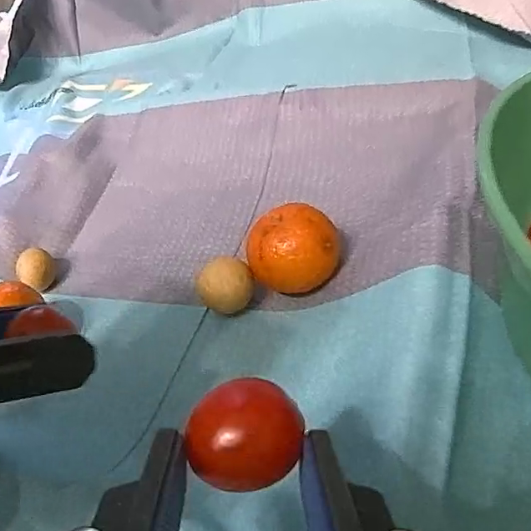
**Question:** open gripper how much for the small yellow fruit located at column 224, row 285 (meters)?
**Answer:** 0.026 meters

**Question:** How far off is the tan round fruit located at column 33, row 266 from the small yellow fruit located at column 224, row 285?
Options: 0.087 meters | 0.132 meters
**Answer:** 0.132 meters

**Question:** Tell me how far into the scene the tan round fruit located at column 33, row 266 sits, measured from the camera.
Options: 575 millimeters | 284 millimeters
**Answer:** 284 millimeters

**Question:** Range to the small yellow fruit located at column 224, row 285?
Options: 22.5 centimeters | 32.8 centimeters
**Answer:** 22.5 centimeters

